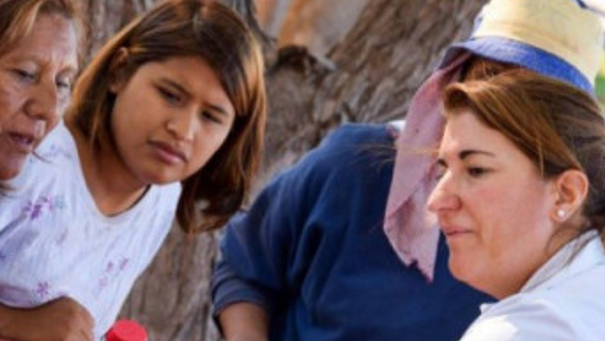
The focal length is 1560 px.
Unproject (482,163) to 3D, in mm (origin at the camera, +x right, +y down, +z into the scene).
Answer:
(282, -11, 2463)

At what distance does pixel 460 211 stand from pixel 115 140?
938mm

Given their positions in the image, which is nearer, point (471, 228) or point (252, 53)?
point (471, 228)

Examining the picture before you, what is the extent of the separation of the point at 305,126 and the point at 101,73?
136 centimetres

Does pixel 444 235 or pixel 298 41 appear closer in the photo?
pixel 444 235

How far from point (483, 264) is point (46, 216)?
92 centimetres

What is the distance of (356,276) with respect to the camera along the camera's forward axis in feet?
9.98

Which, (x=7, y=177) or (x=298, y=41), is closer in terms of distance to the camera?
(x=7, y=177)

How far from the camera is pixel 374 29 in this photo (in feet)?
15.3

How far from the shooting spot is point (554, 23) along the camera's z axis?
9.37ft

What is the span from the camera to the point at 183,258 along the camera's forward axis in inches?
174

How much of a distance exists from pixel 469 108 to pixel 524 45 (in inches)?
13.4

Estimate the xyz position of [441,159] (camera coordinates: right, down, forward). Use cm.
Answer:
(23, -2, 258)

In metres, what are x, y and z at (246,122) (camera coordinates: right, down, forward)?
(-0.12, -0.10, 3.28)

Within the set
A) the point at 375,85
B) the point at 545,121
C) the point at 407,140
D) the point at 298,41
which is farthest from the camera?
the point at 298,41

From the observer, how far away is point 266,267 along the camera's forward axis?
3.24m

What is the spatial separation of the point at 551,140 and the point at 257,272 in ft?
3.15

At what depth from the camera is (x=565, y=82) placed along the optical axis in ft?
8.54

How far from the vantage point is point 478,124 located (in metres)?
2.50

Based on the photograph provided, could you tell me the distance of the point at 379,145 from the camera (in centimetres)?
313

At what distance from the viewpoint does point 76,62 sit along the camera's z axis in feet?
9.16

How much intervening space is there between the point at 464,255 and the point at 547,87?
0.99 ft

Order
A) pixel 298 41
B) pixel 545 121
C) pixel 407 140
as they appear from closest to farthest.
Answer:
pixel 545 121 < pixel 407 140 < pixel 298 41
